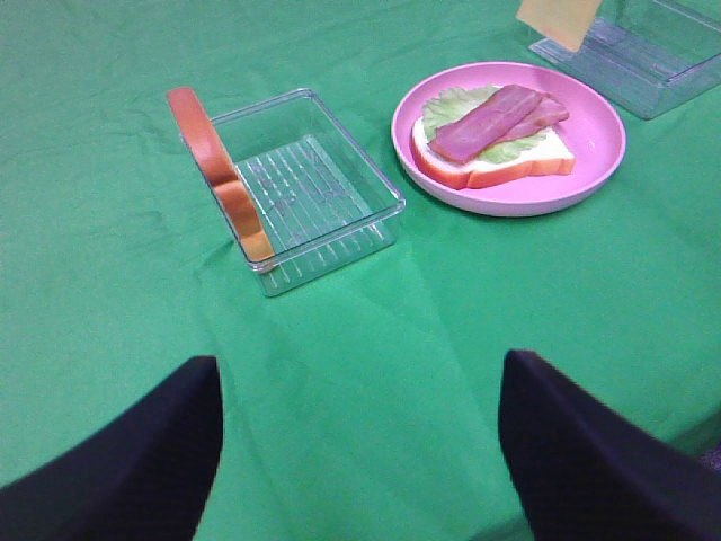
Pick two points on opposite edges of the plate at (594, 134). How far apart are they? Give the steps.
Physical size ≈ 20.8 cm
Edge pixels: (392, 139), (625, 139)
Size in the image = 625 − 392 = 233 px
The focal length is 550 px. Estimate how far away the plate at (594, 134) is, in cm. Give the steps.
Depth = focal length × physical size ÷ size in the image = 550 × 20.8 ÷ 233 = 49.1 cm
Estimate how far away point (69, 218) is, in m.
0.515
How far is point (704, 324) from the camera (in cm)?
40.7
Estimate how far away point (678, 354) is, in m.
0.392
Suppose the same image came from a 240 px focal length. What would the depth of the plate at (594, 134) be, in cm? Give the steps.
Depth = focal length × physical size ÷ size in the image = 240 × 20.8 ÷ 233 = 21.4 cm
